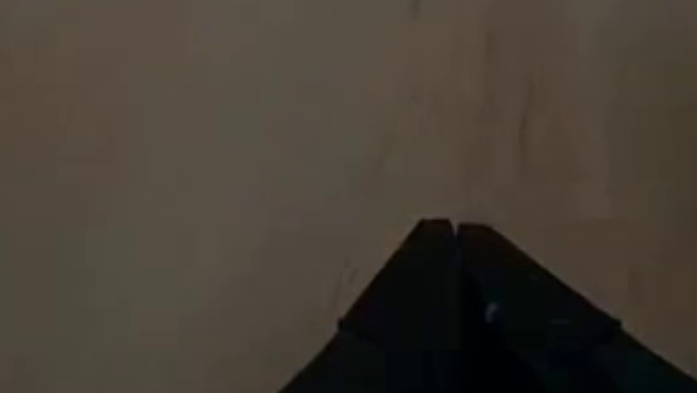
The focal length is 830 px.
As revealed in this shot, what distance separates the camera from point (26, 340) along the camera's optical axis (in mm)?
121

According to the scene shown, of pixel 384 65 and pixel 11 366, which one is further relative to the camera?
pixel 384 65

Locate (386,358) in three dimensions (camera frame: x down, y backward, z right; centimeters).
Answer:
(1.3, -7.0, 0.3)

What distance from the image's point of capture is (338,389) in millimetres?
65

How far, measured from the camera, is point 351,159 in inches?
5.35

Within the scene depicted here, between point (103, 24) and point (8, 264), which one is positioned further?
point (103, 24)

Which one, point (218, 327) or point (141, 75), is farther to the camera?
point (141, 75)

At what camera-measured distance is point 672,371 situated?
6.8cm

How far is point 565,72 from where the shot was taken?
0.471 ft

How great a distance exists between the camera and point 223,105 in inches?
5.65

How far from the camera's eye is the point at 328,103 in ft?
0.468

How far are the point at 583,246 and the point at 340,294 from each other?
37 millimetres

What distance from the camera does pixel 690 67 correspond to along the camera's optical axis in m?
0.143

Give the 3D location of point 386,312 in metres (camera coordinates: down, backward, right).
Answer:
(0.011, -0.079, 0.004)

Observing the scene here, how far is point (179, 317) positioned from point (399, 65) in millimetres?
58

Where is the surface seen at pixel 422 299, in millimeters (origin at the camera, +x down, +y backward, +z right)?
(10, -82, 7)

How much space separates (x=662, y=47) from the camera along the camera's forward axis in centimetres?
14.6

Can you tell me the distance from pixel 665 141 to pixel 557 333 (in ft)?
0.237

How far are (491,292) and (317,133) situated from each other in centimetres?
6.2

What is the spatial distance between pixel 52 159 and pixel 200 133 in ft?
0.080
